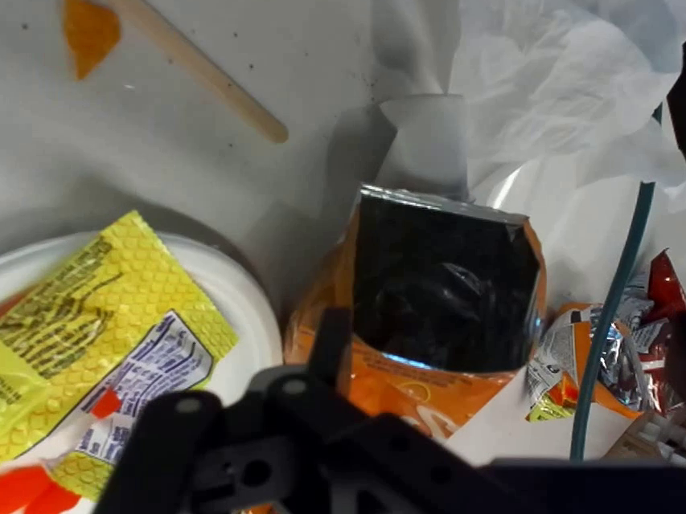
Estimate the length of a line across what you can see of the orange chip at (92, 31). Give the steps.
Actual size ≈ 1.5 cm
Opposite edges: (65, 39), (120, 24)
Size in the image = sqrt((120 - 65)^2 + (39 - 24)^2) = 57 px
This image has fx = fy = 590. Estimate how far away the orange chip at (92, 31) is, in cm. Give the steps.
Distance from the camera = focal length * actual size / size in the image = 590 * 1.5 / 57 = 15.5 cm
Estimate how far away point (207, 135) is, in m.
0.203
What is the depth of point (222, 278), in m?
0.209
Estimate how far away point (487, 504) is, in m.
0.076
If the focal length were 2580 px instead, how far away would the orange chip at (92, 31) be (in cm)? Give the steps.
Distance from the camera = focal length * actual size / size in the image = 2580 * 1.5 / 57 = 67.9 cm
